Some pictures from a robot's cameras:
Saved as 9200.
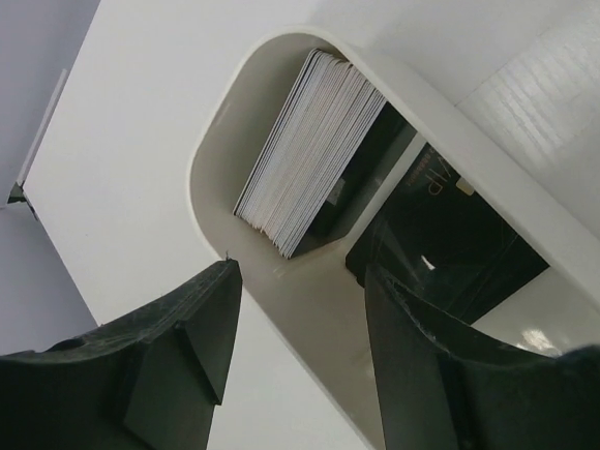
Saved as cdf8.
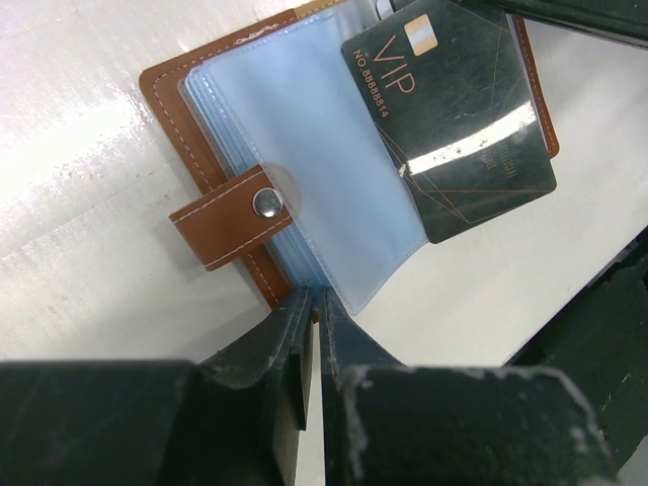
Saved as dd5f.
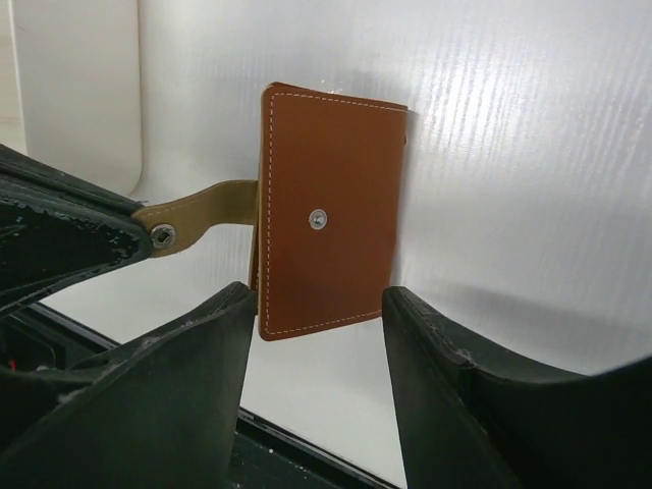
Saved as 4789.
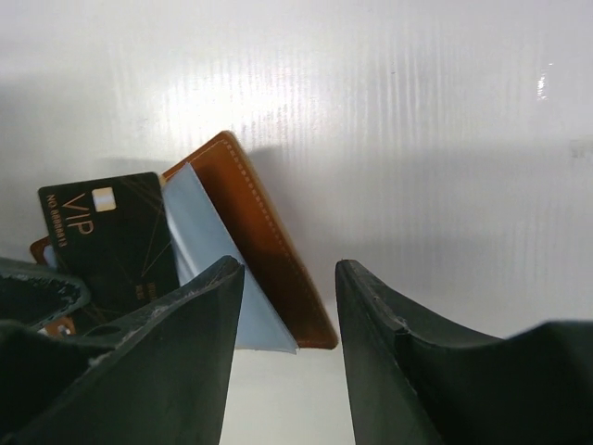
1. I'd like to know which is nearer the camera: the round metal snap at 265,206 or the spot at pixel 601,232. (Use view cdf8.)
the round metal snap at 265,206
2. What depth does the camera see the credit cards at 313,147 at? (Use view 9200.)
17.4 cm
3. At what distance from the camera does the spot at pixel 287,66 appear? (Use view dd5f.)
22.2 cm
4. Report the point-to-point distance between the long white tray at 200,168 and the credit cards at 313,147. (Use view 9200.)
5.3 cm
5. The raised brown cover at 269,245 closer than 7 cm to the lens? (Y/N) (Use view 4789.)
N
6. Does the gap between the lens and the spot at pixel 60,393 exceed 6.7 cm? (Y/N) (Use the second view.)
N
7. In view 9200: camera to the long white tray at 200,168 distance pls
18.4 cm
